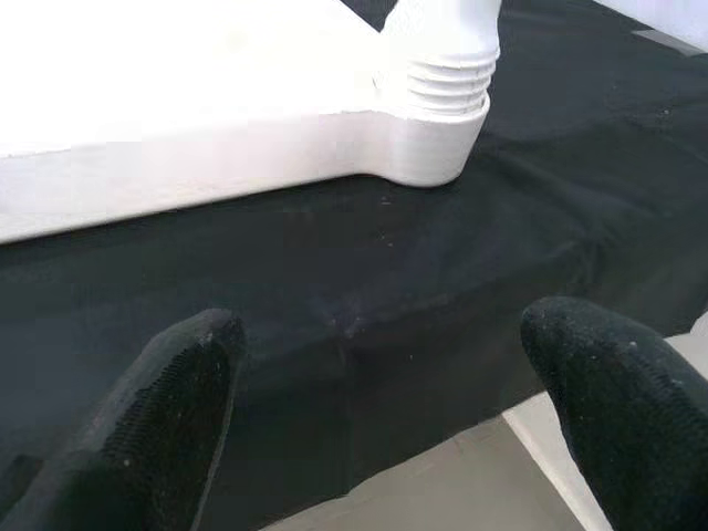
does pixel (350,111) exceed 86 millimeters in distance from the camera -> Yes
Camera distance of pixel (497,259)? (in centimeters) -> ~19.0 centimeters
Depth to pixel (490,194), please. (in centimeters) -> ~21.7 centimeters
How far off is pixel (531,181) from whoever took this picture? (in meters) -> ~0.227 meters
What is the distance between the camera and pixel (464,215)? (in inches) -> ~8.0 inches
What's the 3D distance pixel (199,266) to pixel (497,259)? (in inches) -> ~4.7 inches
